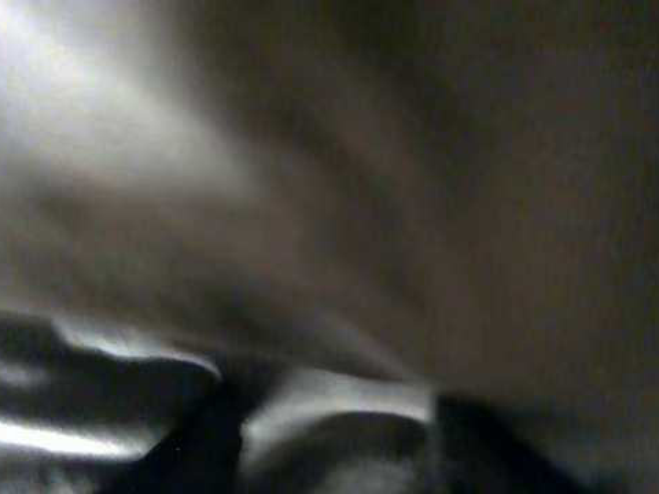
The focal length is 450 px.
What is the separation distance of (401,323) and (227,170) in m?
0.04

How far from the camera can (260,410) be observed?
0.10 meters

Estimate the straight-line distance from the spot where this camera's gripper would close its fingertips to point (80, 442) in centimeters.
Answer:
6.1

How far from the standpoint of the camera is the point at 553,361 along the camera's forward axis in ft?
0.28

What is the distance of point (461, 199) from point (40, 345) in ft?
0.30

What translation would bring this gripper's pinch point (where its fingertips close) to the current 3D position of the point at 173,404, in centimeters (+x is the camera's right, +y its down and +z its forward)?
(-3.5, 0.0, 0.2)

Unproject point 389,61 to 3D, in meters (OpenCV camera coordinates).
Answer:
(0.009, -0.028, 0.067)

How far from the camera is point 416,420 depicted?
92 mm

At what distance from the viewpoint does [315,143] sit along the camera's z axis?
74 millimetres

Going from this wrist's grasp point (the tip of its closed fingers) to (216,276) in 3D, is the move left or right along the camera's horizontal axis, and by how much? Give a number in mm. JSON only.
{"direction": "left", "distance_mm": 23}

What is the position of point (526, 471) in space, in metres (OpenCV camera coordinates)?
(0.026, 0.030, 0.058)

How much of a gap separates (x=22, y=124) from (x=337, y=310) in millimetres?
66

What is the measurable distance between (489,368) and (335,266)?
0.04 m

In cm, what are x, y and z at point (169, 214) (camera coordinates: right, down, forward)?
(-2.9, -0.6, 8.2)

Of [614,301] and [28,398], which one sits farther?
[28,398]

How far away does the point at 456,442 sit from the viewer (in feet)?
0.26

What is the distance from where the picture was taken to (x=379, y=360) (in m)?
0.09

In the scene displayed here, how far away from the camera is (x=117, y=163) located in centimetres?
8.0

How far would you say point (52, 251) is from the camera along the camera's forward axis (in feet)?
0.29

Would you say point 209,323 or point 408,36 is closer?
point 408,36

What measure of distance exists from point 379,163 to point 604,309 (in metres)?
0.05

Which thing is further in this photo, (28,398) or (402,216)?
(28,398)

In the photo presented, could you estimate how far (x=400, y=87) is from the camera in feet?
0.23
